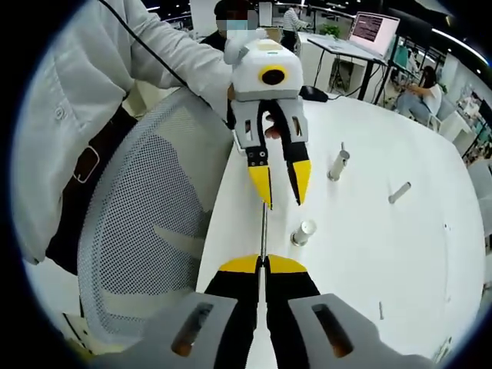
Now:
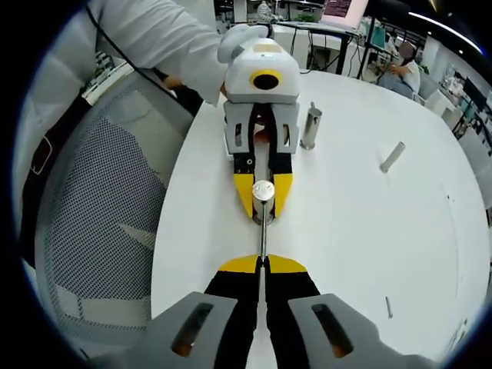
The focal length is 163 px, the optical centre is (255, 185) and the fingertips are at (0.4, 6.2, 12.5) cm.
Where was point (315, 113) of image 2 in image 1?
[344, 156]
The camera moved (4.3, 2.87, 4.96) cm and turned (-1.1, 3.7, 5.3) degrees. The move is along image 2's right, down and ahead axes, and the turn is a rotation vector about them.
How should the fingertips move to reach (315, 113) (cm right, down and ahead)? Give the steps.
In image 1: (344, 156)
Lens distortion: too large to triangulate
Estimated depth ≈ 18.7 cm
Right of the camera ≈ 7.7 cm
Down from the camera ≈ -9.4 cm
From the fingertips = (right, down, depth) - fingertips = (7.7, -9.4, 18.7) - (0.4, 6.2, 12.5) = (7.3, -15.6, 6.2) cm
Would closing now pinch that exact spot? no
